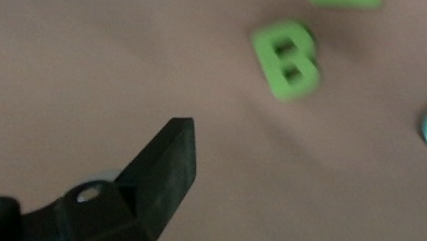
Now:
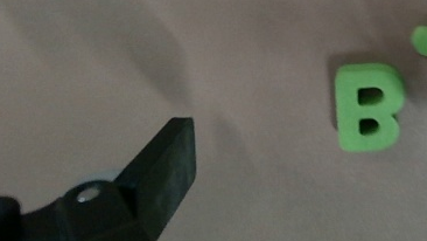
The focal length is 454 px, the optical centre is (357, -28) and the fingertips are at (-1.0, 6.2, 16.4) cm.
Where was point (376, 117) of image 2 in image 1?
[296, 64]
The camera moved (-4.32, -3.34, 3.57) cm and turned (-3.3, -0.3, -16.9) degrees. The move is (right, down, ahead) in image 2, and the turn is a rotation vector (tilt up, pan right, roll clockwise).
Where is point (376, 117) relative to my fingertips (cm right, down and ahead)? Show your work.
In image 1: (296, 64)
Lens distortion: small
Corrected for the turn = (296, 64) rotated by (3.3, 0.3, 16.9) degrees = (279, 16)
Shift in y = 16 − 117 = -101 px
Pixels from centre = 16 − (-28) = 44 px
Depth = (focal length × move down − pixels from centre × move ahead) ÷ shift = (454 × (-3.34) − 44 × 3.57) ÷ (-101) = (-1516.36 − 157.08) ÷ (-101) = -1673.44 ÷ (-101) = 16.6 cm
Right of the camera = (x − centre x) × depth ÷ focal length = (376 − 357) × 16.6 ÷ 454 = 0.7 cm
Down from the camera = (y − centre y) × depth ÷ focal length = (117 − (-28)) × 16.6 ÷ 454 = 5.3 cm
From the fingertips = (right, down, depth) − fingertips = (0.7, 5.3, 16.6) − (-1.0, 6.2, 16.4) = (1.7, -0.9, 0.2) cm
Between the fingers? yes
